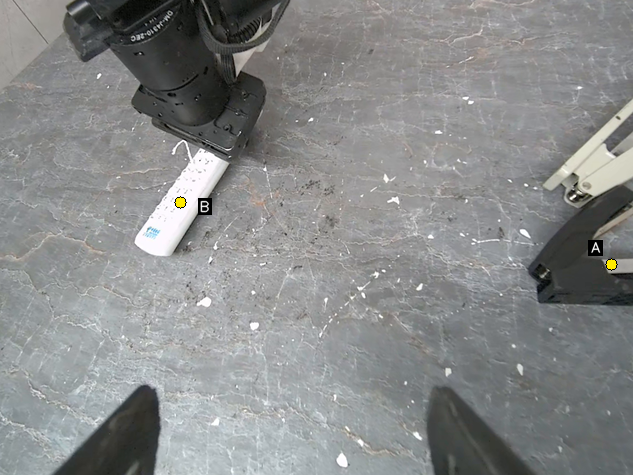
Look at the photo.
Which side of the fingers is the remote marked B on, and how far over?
0.112 meters to the left

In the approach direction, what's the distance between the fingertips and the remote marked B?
0.264 meters

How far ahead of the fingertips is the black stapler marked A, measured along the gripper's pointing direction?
0.153 meters

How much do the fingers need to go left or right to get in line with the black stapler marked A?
0.237 meters to the right

